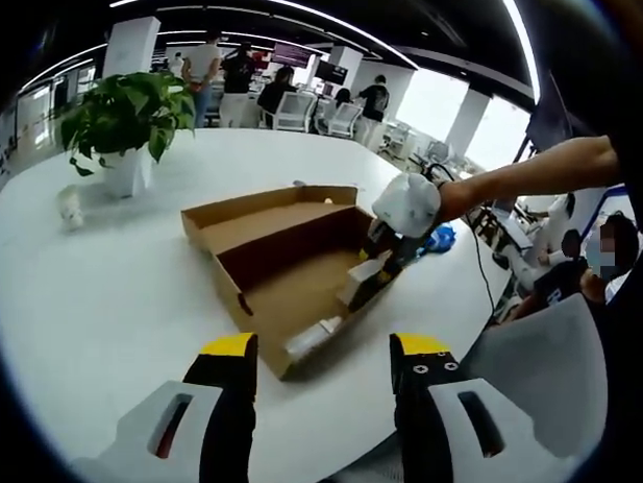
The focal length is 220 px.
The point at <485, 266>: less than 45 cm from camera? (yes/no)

no

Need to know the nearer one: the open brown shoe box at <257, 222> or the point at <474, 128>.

The open brown shoe box at <257, 222> is in front.

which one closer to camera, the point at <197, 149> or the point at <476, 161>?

The point at <197, 149>.

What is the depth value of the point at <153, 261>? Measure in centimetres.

The depth is 29.3 cm.

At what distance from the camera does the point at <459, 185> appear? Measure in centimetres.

25.6 cm.

